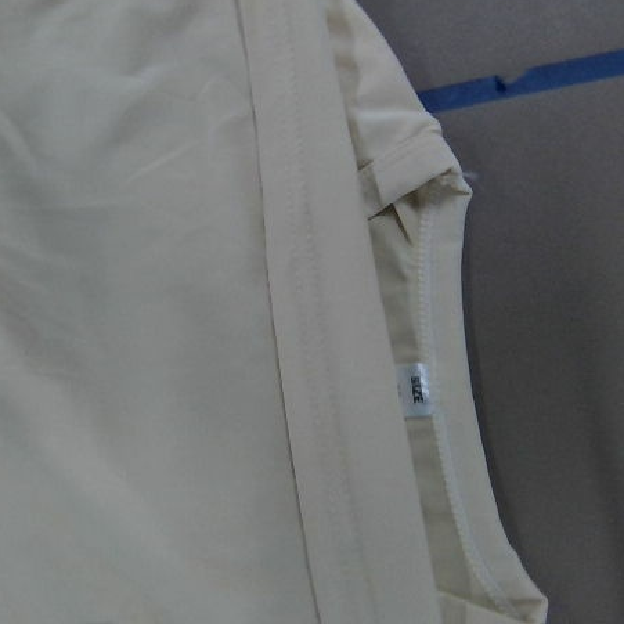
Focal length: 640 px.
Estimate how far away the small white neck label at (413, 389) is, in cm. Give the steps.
Actual size ≈ 2.0 cm
Opposite edges: (409, 365), (419, 416)
Size in pixels = sqrt((419 - 409)^2 + (416 - 365)^2) = 52 px
Distance from the camera = focal length * actual size / size in pixels = 640 * 2.0 / 52 = 24.6 cm
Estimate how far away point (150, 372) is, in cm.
26.1
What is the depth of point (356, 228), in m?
0.246
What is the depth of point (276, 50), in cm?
26.6
